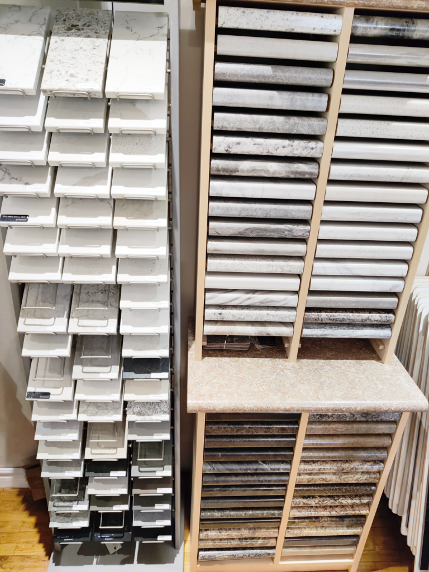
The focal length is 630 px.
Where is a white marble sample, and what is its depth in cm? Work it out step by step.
Position in the image: (279, 20)
Edges: (218, 16), (342, 25)
Size in the image = sqrt((342 - 218)**2 + (25 - 16)**2) = 124 px
True size ~ 19.6 cm
Distance from the camera = focal length * true size / size in the image = 630 * 19.6 / 124 = 99.6 cm
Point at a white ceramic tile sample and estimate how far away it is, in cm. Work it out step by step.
Position in the image: (137, 50)
Edges: (133, 98), (143, 13)
Size in the image = sqrt((143 - 133)**2 + (98 - 13)**2) = 86 px
True size ~ 14.3 cm
Distance from the camera = focal length * true size / size in the image = 630 * 14.3 / 86 = 104.8 cm
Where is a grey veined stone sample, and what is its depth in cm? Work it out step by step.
Position in the image: (272, 74)
Edges: (214, 71), (332, 77)
Size in the image = sqrt((332 - 214)**2 + (77 - 71)**2) = 118 px
True size ~ 19.2 cm
Distance from the camera = focal length * true size / size in the image = 630 * 19.2 / 118 = 102.5 cm
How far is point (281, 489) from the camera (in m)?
1.342
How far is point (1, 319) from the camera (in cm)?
141.9
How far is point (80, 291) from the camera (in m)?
1.214
